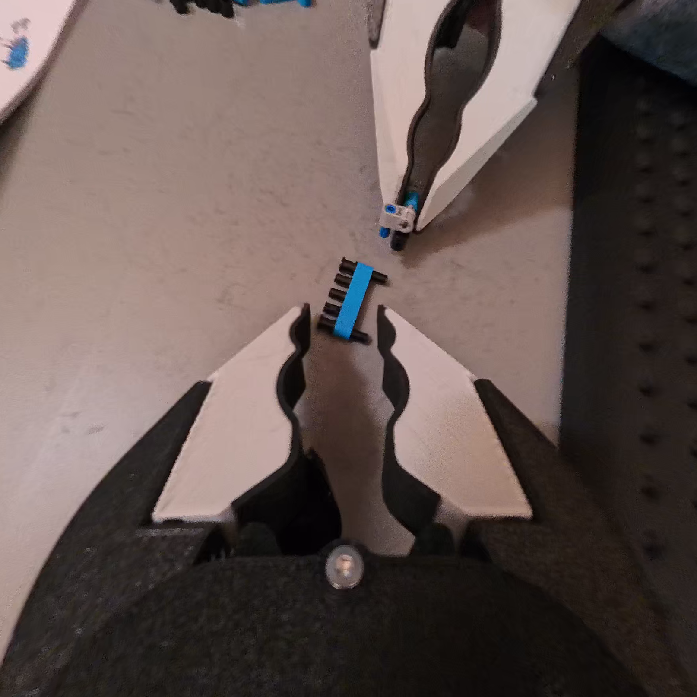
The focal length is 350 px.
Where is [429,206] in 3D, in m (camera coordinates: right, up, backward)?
(0.036, 0.064, -0.153)

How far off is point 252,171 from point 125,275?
8.2cm

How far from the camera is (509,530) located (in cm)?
6.1

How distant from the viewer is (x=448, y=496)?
0.066 metres

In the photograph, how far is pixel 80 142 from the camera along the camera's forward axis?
0.171 meters

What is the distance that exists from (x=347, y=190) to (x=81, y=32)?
0.172m

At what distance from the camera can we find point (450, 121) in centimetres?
20.9

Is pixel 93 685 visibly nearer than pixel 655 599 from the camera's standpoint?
Yes

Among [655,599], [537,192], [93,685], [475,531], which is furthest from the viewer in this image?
[537,192]

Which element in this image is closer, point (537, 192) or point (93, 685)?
point (93, 685)

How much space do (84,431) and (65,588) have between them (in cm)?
10.6

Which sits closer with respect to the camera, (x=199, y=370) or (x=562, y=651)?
(x=562, y=651)

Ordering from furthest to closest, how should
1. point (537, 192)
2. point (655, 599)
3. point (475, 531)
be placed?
point (537, 192), point (655, 599), point (475, 531)

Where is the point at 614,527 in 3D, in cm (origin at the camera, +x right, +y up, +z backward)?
(10.6, -7.1, -13.9)

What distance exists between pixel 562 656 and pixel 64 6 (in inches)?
12.76

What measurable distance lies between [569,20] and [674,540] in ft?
0.644

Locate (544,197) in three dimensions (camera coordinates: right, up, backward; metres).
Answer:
(0.116, 0.090, -0.203)

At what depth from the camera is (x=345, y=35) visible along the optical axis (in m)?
0.215

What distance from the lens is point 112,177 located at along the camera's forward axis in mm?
169

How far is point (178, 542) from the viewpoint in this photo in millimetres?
59

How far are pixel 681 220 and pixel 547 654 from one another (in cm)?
23.6

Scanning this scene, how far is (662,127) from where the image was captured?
20.3cm

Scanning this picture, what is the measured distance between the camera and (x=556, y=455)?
7.3cm
